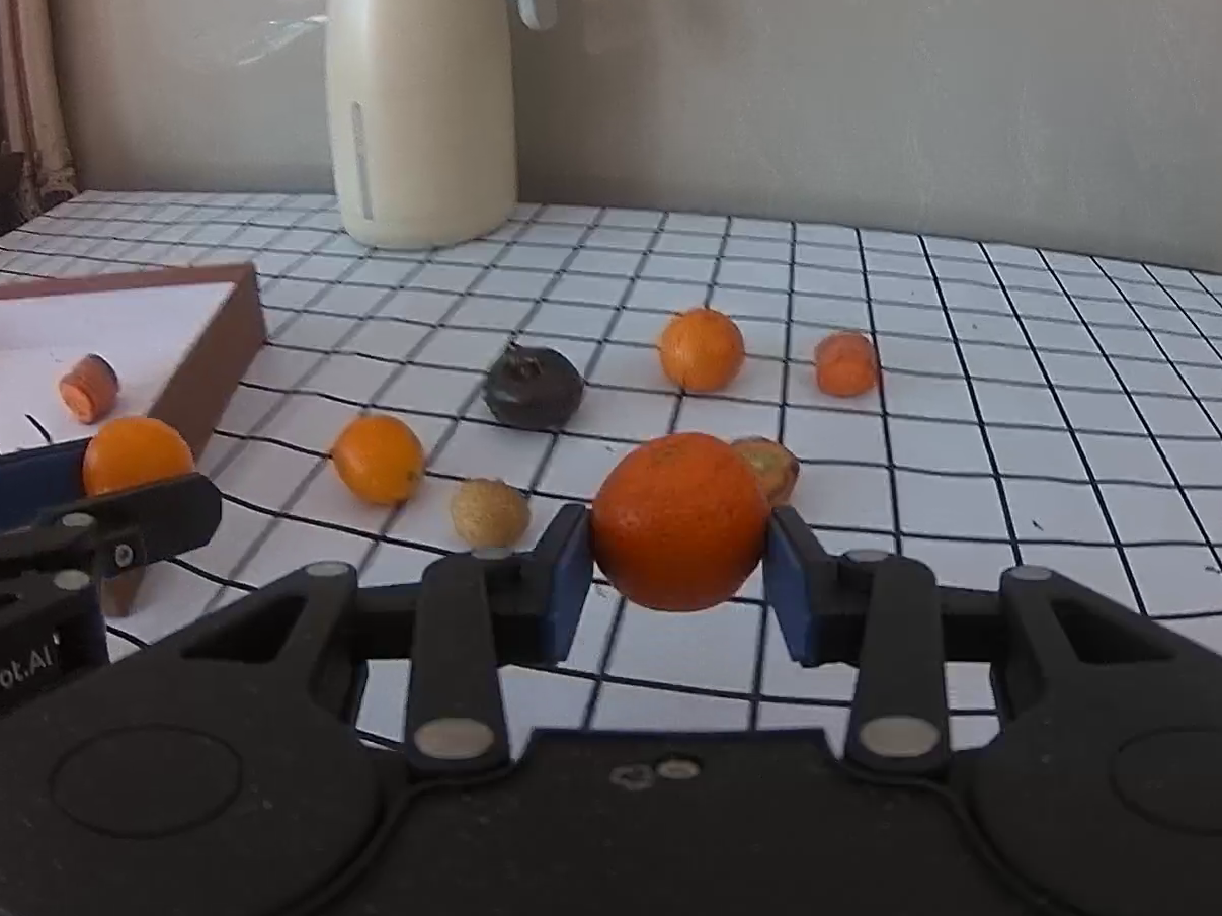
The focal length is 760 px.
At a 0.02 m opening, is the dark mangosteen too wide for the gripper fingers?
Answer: Yes
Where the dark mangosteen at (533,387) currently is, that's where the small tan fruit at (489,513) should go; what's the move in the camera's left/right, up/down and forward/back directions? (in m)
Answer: 0.002 m right, 0.040 m up and 0.068 m forward
